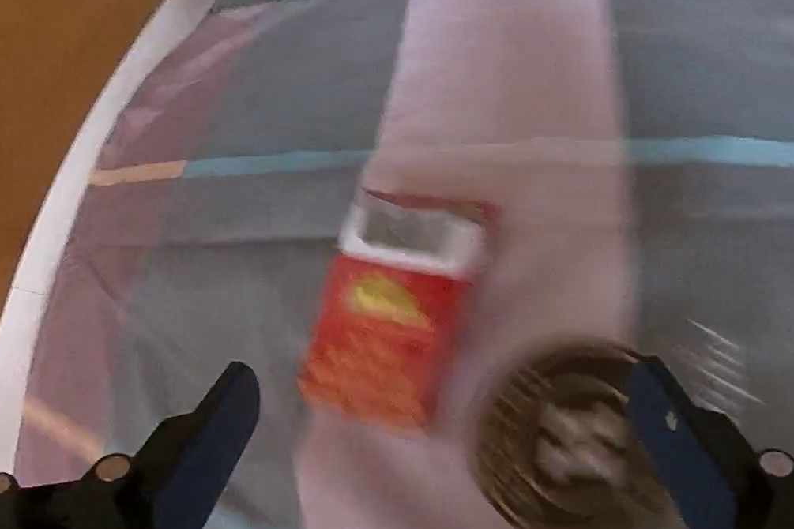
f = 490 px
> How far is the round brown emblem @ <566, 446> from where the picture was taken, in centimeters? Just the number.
16.7
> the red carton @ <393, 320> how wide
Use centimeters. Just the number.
5.6
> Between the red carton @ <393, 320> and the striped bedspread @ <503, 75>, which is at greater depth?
striped bedspread
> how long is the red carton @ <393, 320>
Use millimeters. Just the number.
88
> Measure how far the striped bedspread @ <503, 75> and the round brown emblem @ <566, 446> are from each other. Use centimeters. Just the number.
19.3
